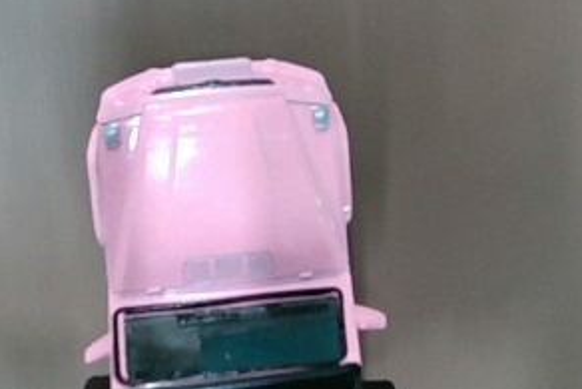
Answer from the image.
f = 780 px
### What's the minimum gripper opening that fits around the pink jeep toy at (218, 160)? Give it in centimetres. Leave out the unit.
4.8

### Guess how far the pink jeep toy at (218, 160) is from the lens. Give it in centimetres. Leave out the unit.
14.0

